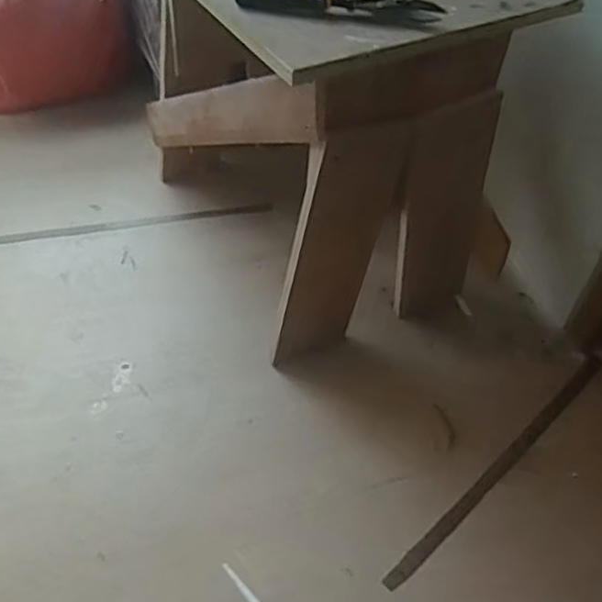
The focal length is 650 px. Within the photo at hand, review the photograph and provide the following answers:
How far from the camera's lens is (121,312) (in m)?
1.151

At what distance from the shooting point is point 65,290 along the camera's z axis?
3.871ft

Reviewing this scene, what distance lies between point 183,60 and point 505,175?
0.623 meters

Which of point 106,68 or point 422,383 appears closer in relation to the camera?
point 422,383

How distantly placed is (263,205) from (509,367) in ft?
1.997

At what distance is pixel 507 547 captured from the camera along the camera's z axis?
0.895 meters

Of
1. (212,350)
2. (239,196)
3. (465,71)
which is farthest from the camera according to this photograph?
(239,196)

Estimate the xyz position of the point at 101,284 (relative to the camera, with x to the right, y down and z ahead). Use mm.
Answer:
(-376, -32, 1193)

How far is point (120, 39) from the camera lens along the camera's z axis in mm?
1514

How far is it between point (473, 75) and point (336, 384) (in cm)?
50.3

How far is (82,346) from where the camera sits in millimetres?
1093

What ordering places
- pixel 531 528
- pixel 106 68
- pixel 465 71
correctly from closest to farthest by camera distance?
pixel 465 71, pixel 531 528, pixel 106 68

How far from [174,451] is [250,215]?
0.567 metres

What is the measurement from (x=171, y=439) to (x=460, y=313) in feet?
1.796

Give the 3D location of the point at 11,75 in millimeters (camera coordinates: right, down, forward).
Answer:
(-707, -550, 1547)

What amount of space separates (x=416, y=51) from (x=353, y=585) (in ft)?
2.192

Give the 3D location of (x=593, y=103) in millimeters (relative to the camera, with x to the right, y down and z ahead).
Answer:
(451, -306, 1044)

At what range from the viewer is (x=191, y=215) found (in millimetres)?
1352

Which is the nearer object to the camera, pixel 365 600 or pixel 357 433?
pixel 365 600

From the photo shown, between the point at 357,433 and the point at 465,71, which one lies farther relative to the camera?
the point at 357,433

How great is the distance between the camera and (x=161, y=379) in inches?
41.81

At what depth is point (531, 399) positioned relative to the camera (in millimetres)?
1057

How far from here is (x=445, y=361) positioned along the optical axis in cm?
109.0
